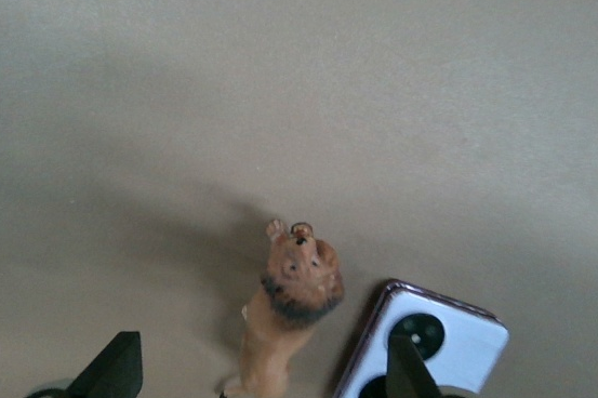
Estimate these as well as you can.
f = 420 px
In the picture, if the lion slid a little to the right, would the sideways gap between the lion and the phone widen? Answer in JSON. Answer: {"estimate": "no"}
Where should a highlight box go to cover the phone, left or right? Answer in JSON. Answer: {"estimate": "right"}
